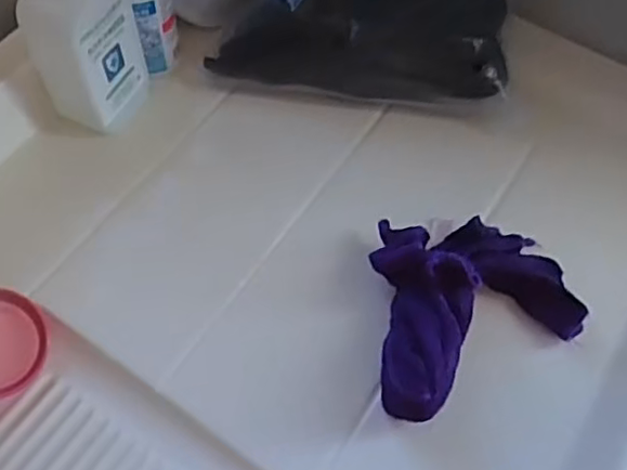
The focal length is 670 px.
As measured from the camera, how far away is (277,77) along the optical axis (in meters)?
0.62

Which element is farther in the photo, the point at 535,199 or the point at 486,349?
the point at 535,199

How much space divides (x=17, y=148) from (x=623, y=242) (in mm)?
508

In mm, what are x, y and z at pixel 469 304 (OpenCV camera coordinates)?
(115, 52, 506)

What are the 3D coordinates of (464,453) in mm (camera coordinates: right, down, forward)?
(102, 149, 467)

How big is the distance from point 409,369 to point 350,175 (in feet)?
0.67

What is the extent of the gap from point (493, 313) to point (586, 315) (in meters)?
0.07

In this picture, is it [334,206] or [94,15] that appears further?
[334,206]

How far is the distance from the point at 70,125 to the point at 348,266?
0.27m

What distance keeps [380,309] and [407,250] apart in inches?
2.19

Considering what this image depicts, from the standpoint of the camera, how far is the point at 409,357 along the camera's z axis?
1.513 feet

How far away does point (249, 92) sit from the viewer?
64.3cm

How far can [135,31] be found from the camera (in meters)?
0.58

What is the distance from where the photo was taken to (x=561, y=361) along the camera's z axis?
1.651ft

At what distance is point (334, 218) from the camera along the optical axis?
574 millimetres

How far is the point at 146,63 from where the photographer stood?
61.4cm

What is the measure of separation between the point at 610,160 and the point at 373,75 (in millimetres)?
217

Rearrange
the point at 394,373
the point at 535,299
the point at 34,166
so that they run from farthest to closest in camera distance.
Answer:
1. the point at 34,166
2. the point at 535,299
3. the point at 394,373

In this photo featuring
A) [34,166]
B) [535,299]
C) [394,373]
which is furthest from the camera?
[34,166]

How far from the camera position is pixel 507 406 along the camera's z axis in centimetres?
48.3

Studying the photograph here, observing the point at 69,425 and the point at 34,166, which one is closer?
the point at 69,425

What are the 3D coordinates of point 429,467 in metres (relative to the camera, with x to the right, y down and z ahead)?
(0.078, 0.158, 0.464)

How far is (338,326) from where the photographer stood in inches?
20.74
